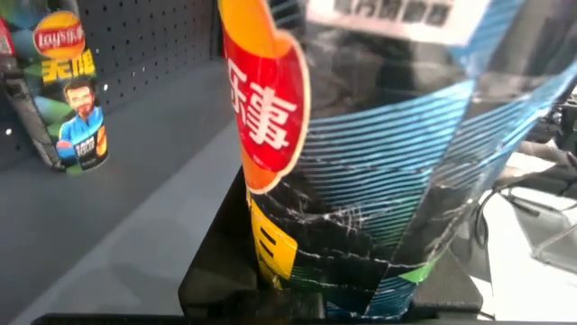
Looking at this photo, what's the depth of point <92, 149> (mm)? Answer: approx. 335 mm
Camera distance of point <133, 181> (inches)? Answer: approx. 13.6 in
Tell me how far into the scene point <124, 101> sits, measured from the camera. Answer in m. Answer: approx. 0.438 m
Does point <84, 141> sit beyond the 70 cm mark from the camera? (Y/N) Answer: N
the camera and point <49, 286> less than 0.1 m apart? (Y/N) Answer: N
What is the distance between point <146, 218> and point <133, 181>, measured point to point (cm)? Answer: approx. 5.7 cm
